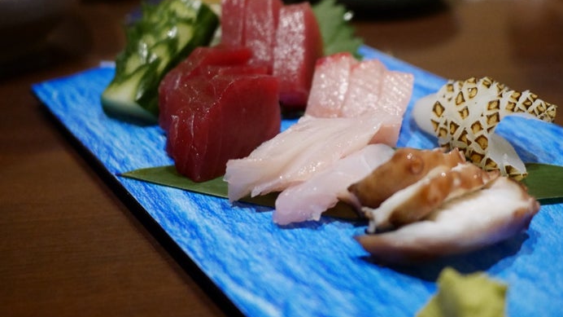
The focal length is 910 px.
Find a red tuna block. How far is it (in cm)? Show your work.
Position in the image: (220, 121)
Opposite edges: (171, 156), (277, 81)
Apparent size = √((277 - 171)² + (156 - 81)²) = 130 px
Physical size ≈ 5.4 cm
Distance = focal length × physical size / apparent size = 910 × 5.4 / 130 = 37.8 cm
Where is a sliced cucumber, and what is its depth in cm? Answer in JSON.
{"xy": [156, 55], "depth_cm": 43.0}
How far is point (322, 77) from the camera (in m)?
0.413
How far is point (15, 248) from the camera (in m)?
0.344
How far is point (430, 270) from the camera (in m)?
0.318
